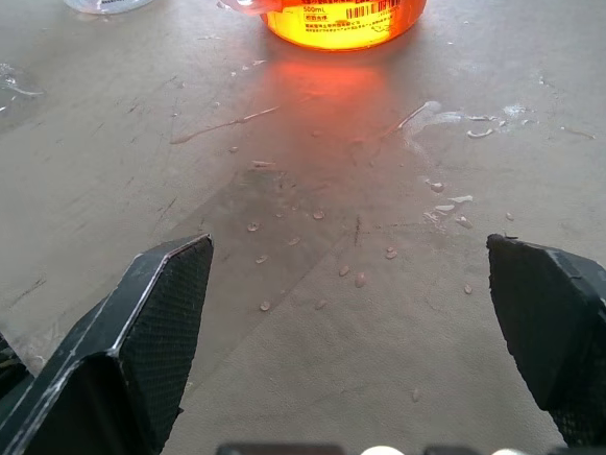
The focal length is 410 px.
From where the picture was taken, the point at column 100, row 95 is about 23cm away.
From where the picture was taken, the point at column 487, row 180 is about 17cm away.
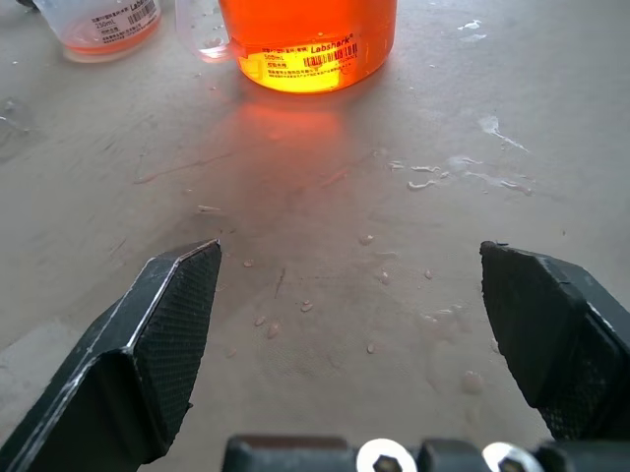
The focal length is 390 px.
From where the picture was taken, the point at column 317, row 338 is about 14cm away.
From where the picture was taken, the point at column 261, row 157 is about 20cm away.
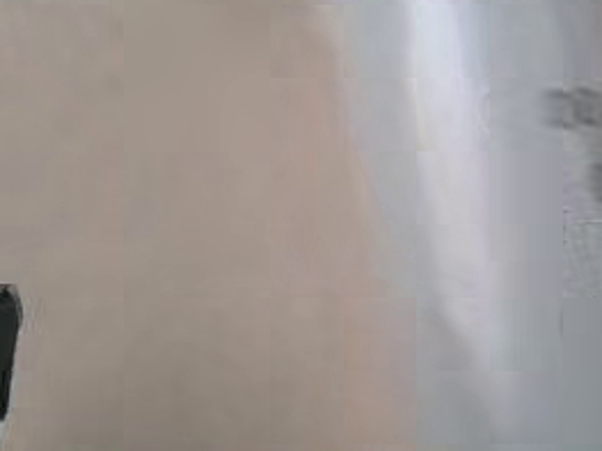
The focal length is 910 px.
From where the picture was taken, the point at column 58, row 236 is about 12cm away.
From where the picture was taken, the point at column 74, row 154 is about 12cm away.
